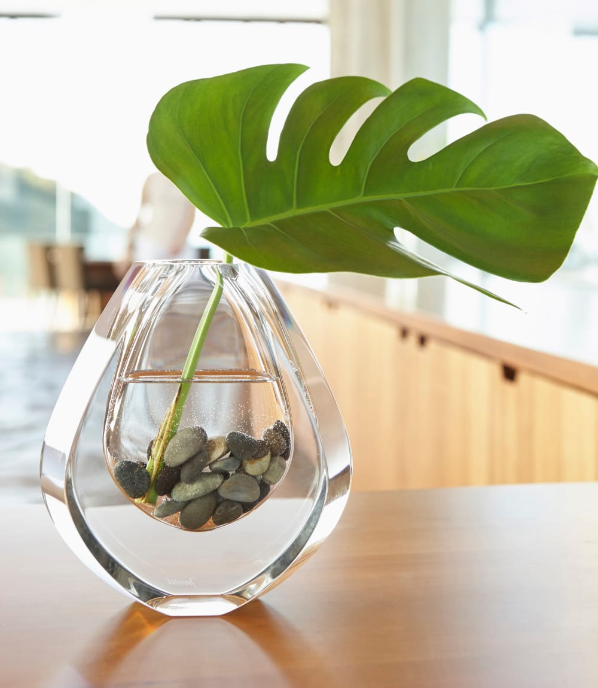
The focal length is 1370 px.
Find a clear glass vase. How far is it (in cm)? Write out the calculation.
Pixel: (214, 415)
Edges: (192, 613), (200, 261)
Apparent size = √((200 - 192)² + (613 - 261)²) = 352 px
Physical size ≈ 21.5 cm
Distance from the camera = focal length × physical size / apparent size = 1370 × 21.5 / 352 = 83.7 cm
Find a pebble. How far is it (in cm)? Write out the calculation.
Pixel: (197, 487)
Edges: (171, 496), (223, 477)
Apparent size = √((223 - 171)² + (496 - 477)²) = 55 px
Physical size ≈ 3.2 cm
Distance from the camera = focal length × physical size / apparent size = 1370 × 3.2 / 55 = 79.7 cm
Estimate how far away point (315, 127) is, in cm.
85.2
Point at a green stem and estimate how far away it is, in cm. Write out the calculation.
Pixel: (183, 387)
Edges: (144, 501), (226, 253)
Apparent size = √((226 - 144)² + (501 - 253)²) = 261 px
Physical size ≈ 15.5 cm
Distance from the camera = focal length × physical size / apparent size = 1370 × 15.5 / 261 = 81.4 cm
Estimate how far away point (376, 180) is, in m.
0.85
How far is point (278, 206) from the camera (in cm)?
84.5
